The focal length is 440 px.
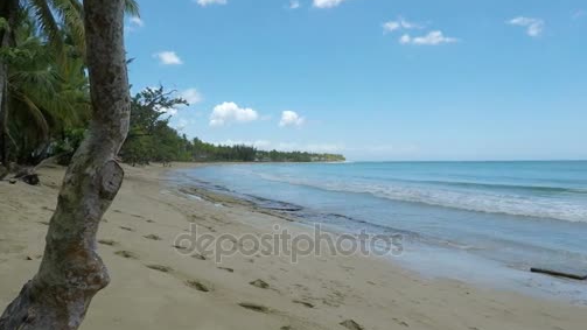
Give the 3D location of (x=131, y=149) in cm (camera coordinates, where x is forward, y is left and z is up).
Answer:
(3018, 1118, 104)

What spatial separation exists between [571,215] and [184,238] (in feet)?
47.7

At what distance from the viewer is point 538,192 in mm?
26089

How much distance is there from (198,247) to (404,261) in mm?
3933

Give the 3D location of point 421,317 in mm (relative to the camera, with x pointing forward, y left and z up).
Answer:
(4826, -1411, -1682)

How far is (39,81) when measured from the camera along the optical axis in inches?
626

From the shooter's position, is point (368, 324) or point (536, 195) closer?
point (368, 324)

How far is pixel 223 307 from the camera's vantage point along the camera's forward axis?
366 centimetres

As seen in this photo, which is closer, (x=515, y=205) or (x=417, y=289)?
(x=417, y=289)

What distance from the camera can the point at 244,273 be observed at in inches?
215

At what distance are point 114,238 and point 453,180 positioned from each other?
129ft

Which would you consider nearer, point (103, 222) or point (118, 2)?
point (118, 2)

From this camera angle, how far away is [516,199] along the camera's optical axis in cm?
2166

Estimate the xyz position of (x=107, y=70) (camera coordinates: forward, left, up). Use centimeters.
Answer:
(172, 73, 37)

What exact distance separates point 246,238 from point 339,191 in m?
17.1

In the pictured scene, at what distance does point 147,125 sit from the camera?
27010 mm

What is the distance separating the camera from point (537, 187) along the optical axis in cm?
3044

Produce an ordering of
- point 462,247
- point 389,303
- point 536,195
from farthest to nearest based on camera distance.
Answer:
point 536,195, point 462,247, point 389,303

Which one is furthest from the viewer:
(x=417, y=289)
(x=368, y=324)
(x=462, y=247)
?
(x=462, y=247)

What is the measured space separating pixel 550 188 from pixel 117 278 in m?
31.4

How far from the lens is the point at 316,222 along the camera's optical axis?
1310 centimetres

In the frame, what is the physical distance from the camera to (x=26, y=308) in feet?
5.81

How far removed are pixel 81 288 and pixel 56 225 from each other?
0.90 feet
